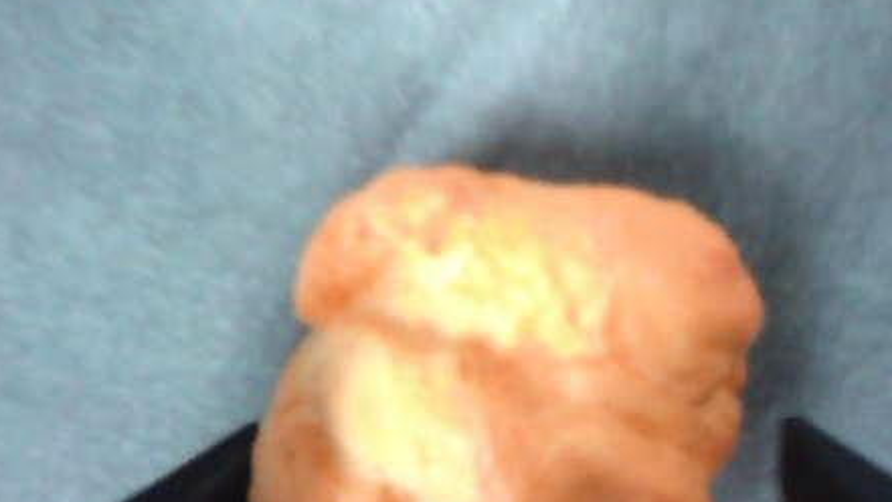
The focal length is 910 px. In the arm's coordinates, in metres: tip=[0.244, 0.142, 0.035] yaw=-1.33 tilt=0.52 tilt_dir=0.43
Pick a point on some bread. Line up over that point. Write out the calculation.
Bread: at (498, 432)
Spot straight below the gripper: (529, 451)
Error right in the picture: about 0.000 m
Error up in the picture: about 0.004 m
Picture right, in the arm's axes = (cos(yaw), sin(yaw)) = (cos(-1.33), sin(-1.33)) = (0.238, -0.971)
Picture up, in the arm's axes = (-sin(yaw), cos(yaw)) = (0.971, 0.238)
Move = error right * picture right + error up * picture up = 0.000 * (0.238, -0.971) + 0.004 * (0.971, 0.238) = (0.004, 0.001) m
Target = tip + move = (0.244, 0.142) + (0.004, 0.001) = (0.248, 0.143) m
Length of the move = sqrt(0.004^2 + 0.001^2) = 0.004 m
Already lined up (within 0.02 m)? 0.004 < 0.02, so yes
